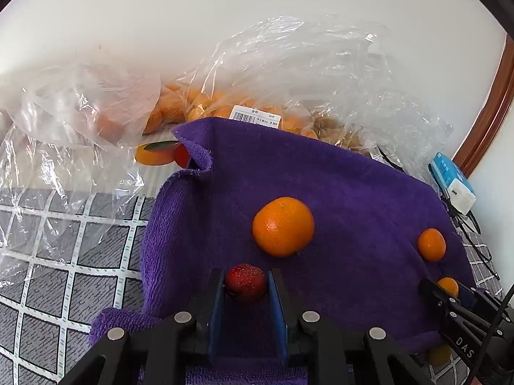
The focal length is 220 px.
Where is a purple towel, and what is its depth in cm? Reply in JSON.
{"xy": [360, 270], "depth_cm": 16.4}
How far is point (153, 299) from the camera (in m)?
0.09
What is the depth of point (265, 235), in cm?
13.5
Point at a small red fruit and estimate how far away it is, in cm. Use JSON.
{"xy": [245, 283], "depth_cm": 10.8}
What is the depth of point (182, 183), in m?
0.13
